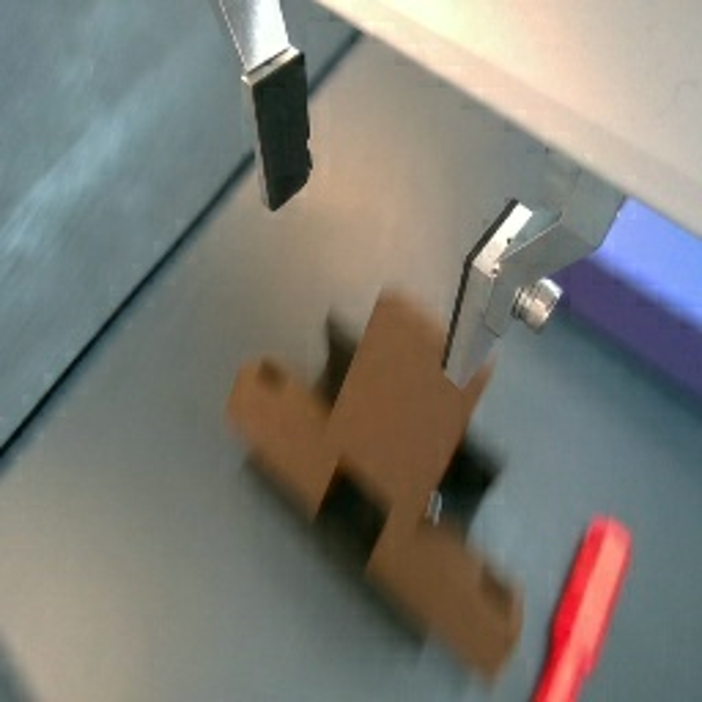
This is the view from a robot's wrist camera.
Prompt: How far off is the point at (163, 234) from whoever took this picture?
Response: Approx. 32.9cm

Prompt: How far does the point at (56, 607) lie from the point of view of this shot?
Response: Approx. 25.3cm

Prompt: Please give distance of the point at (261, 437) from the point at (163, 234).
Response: Approx. 16.2cm

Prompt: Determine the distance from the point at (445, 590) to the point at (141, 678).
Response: Approx. 17.4cm

